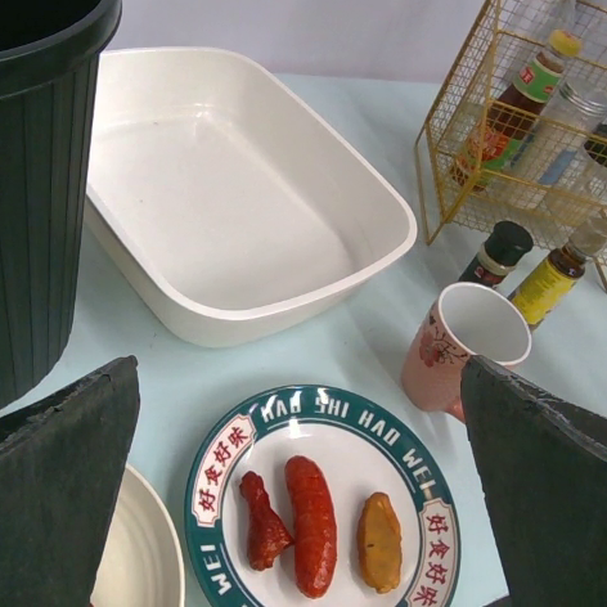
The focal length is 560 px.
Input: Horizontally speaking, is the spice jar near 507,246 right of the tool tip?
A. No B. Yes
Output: B
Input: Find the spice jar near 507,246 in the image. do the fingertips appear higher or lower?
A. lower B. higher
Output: A
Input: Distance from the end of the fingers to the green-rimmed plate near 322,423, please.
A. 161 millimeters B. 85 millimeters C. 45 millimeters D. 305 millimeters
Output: D
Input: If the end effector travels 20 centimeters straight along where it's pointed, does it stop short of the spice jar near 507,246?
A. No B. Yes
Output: B
